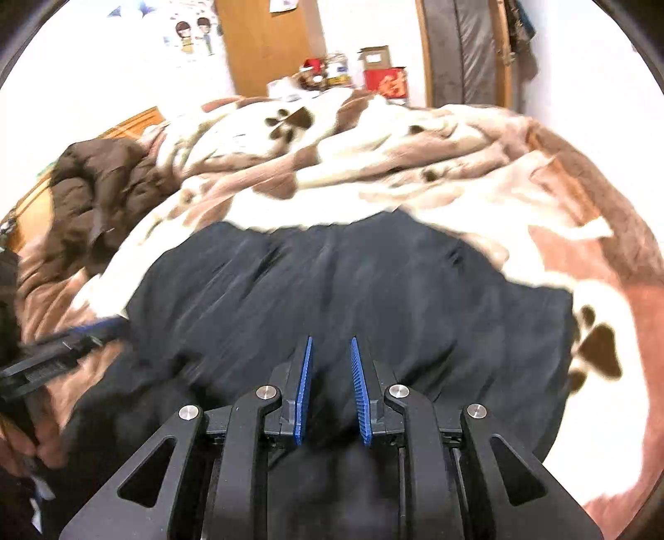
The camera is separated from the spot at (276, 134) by 526mm.
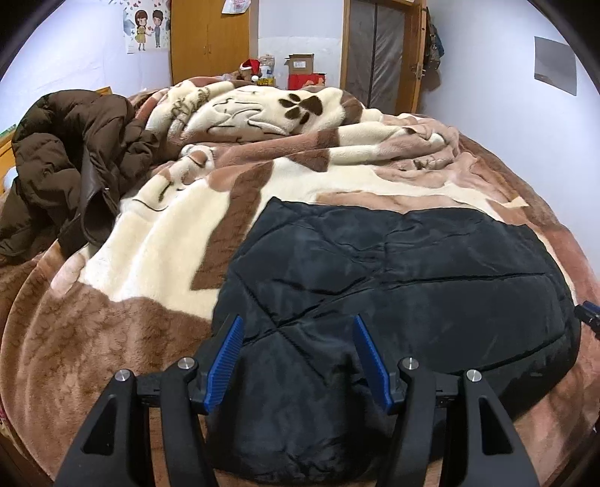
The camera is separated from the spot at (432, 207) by 388mm.
